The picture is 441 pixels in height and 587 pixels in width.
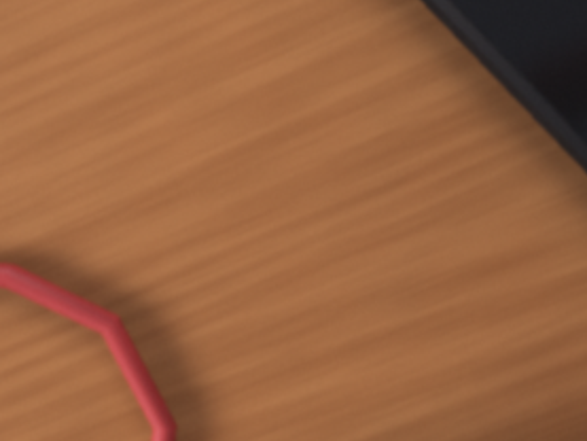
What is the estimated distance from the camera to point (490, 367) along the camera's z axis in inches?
6.96

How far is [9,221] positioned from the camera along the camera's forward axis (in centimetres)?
15.4

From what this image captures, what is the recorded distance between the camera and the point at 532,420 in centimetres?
18.0

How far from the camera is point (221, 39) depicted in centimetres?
15.6

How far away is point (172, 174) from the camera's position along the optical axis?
15.9 cm
